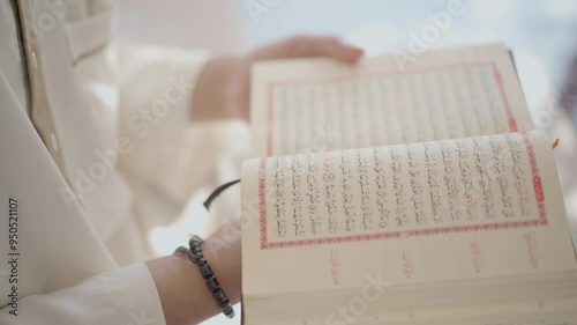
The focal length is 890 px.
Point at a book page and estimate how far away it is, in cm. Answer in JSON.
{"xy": [384, 101], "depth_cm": 63.1}
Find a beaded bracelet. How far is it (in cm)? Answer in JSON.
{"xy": [208, 274], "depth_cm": 57.0}
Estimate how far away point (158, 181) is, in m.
0.76
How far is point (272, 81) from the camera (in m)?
0.66
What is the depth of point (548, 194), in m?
0.53
